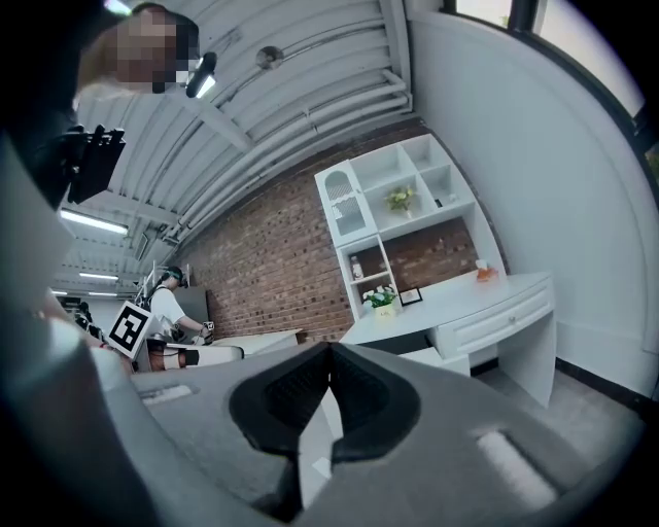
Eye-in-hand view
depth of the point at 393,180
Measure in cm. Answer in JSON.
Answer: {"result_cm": 95.1}
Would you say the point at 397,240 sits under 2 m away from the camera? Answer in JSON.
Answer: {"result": true}
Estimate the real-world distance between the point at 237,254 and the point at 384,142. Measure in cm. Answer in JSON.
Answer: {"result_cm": 214.2}
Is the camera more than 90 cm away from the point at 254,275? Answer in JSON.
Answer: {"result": true}
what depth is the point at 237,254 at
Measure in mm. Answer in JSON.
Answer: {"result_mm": 1782}
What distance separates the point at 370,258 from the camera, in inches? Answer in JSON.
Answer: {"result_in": 48.8}
